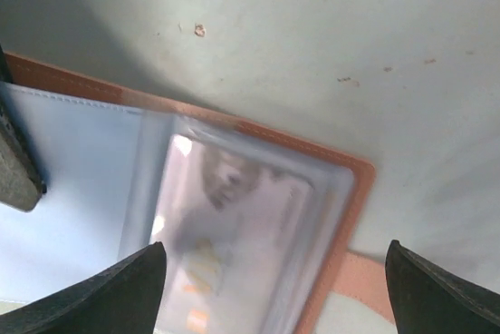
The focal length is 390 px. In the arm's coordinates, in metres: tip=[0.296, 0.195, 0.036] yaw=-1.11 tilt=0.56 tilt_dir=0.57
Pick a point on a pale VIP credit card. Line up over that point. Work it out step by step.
Pale VIP credit card: pixel (234, 201)
Where the gripper would land: (275, 248)
Offset right in the picture ≈ -0.016 m
Offset up in the picture ≈ 0.019 m
Picture right, in the arm's axes = (cos(yaw), sin(yaw)) = (cos(-1.11), sin(-1.11)) = (0.445, -0.896)
Picture up, in the arm's axes = (-sin(yaw), cos(yaw)) = (0.896, 0.445)
Move = offset right × picture right + offset up × picture up = -0.016 × (0.445, -0.896) + 0.019 × (0.896, 0.445) = (0.010, 0.023) m
New position = tip + move = (0.296, 0.195) + (0.010, 0.023) = (0.306, 0.218) m
Distance to move = √(0.010² + 0.023²) = 0.025 m
Lined up already (within 0.02 m)? 0.025 ≥ 0.02, so no
